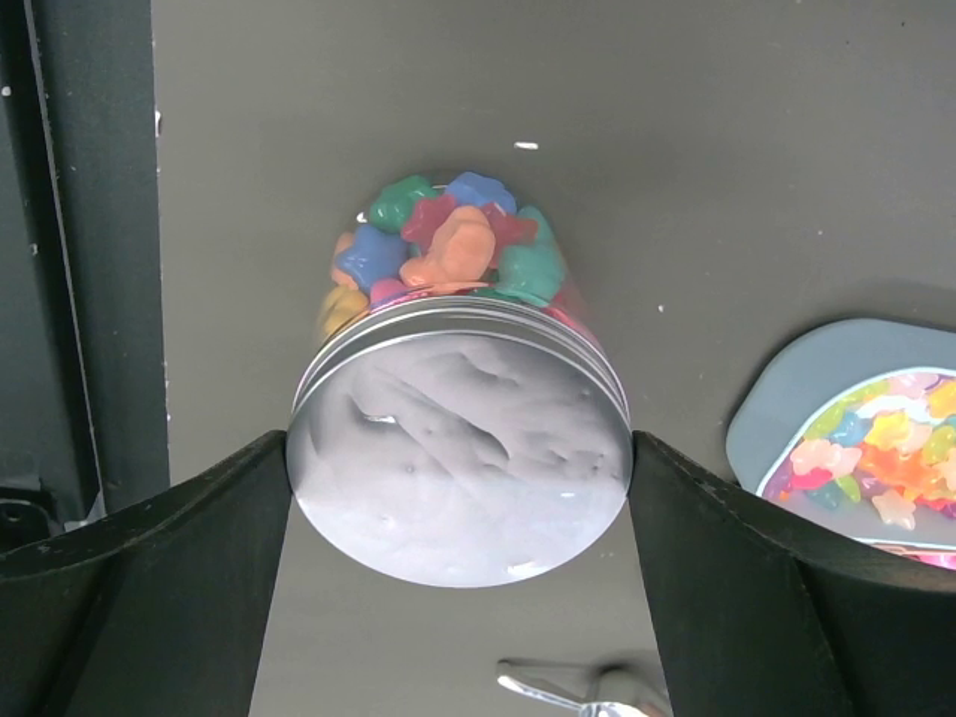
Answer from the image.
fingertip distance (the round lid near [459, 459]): 1.7 cm.
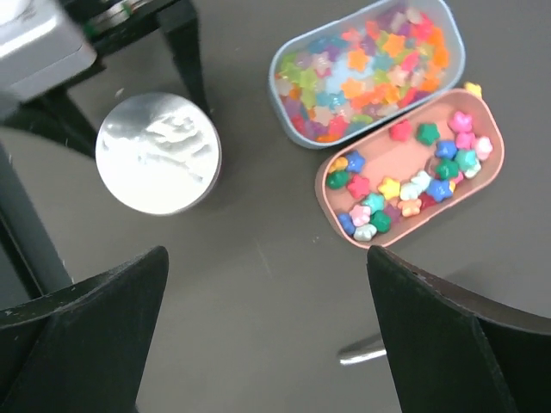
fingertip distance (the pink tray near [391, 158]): 25.4 cm.
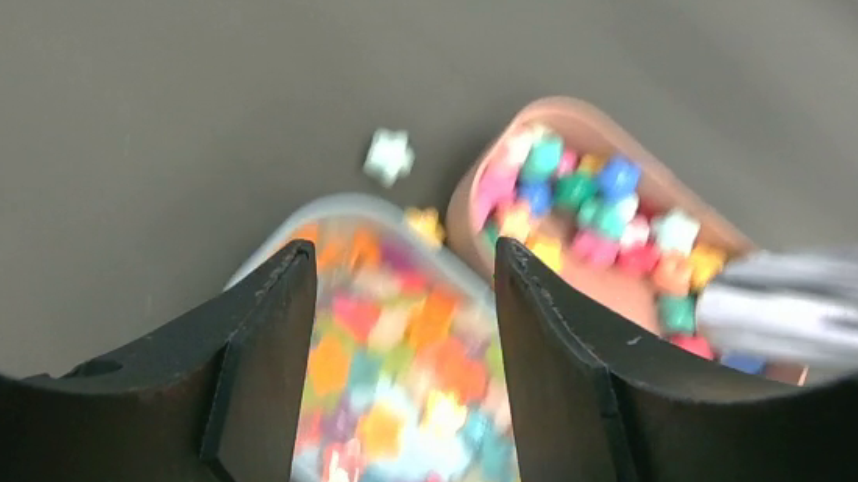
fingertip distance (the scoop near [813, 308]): 21.9 cm.
